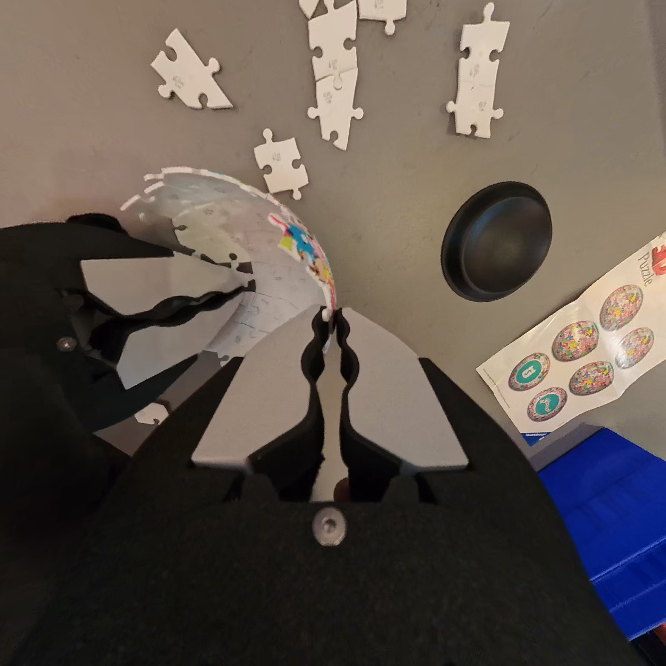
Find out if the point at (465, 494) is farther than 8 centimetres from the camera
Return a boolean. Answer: False
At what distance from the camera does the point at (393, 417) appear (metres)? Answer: 0.074 metres
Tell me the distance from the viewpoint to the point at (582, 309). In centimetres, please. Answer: 25.7 centimetres
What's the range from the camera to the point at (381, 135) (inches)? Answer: 7.2 inches
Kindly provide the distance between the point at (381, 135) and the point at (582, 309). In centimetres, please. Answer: 23.7 centimetres
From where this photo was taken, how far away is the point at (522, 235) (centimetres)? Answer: 21.0 centimetres
